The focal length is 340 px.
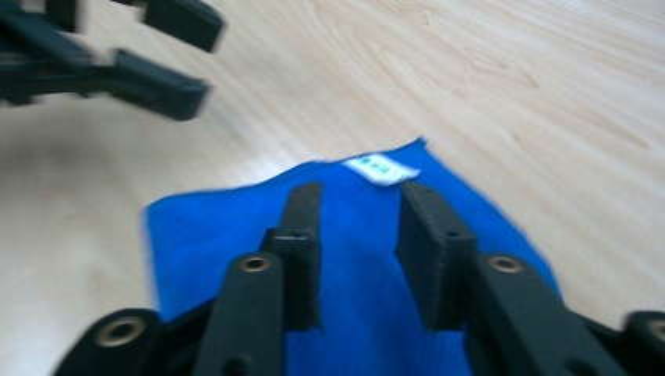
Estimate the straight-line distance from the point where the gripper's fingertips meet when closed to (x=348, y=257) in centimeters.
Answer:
4.3

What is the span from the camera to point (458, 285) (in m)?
0.074

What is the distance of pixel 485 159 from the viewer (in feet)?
0.651

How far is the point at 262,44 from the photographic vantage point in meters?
0.268

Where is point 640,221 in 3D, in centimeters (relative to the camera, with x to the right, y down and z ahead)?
(15.8, 1.7, 17.3)

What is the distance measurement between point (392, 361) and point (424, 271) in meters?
0.066

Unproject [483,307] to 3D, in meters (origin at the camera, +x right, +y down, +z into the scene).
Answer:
(0.028, 0.022, 0.062)

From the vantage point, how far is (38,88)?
124mm

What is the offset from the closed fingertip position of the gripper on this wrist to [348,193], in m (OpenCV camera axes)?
(0.000, -0.004, 0.060)

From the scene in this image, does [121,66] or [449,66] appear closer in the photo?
[121,66]

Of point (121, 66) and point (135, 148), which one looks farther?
point (135, 148)

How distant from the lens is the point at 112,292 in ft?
0.536

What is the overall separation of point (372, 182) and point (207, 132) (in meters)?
0.115

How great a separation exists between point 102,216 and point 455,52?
0.257 m

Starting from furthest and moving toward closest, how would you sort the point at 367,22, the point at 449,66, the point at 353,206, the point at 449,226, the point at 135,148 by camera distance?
the point at 367,22 → the point at 449,66 → the point at 135,148 → the point at 353,206 → the point at 449,226

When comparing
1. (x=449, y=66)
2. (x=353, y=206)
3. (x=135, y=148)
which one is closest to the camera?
(x=353, y=206)

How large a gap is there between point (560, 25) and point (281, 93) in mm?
226

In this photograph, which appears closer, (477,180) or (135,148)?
(477,180)

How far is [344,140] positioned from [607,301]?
15.3 cm

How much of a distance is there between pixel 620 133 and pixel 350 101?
16.6cm

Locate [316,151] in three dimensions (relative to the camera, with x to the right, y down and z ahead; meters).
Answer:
(-0.010, -0.022, 0.207)

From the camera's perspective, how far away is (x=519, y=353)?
0.159 feet

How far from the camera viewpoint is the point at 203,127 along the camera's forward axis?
0.726 ft

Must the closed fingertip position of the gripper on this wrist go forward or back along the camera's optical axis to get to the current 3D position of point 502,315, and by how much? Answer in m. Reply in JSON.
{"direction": "back", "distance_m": 0.058}

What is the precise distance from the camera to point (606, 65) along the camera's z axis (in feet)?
0.785

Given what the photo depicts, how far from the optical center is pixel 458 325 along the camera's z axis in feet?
0.250

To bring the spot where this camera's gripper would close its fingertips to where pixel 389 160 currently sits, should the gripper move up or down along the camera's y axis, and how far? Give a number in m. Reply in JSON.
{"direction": "up", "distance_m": 0.021}
